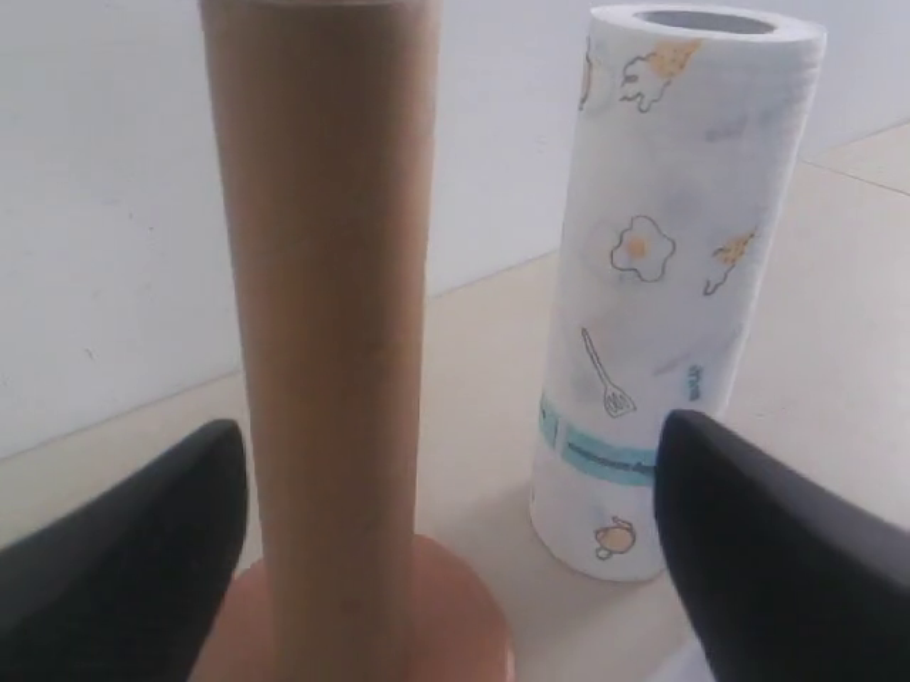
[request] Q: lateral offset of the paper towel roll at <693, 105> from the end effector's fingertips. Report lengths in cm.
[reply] right: 7.5 cm
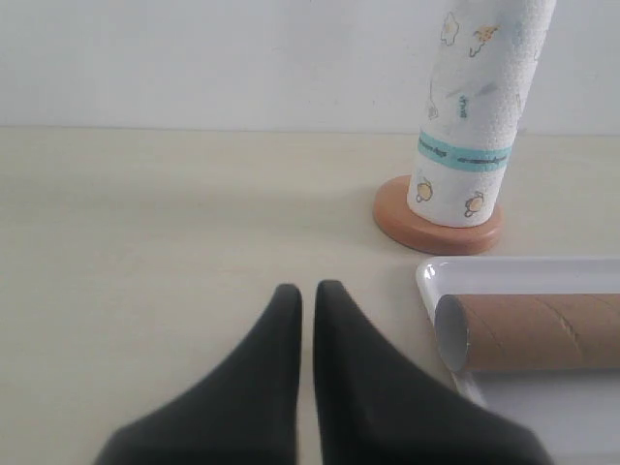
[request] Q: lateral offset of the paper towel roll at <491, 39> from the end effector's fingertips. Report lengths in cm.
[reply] right: 12.8 cm
